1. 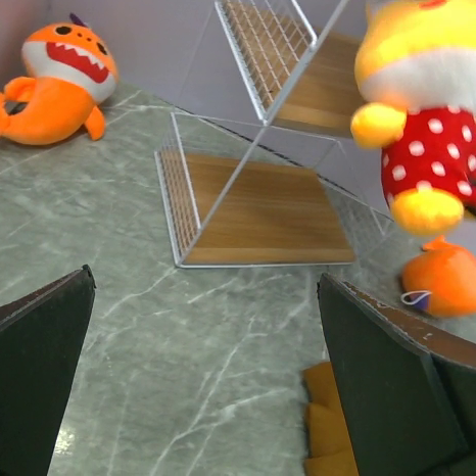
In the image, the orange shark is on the left.
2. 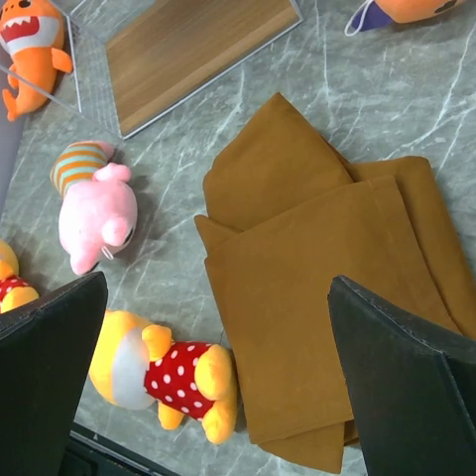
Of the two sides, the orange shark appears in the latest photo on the left.
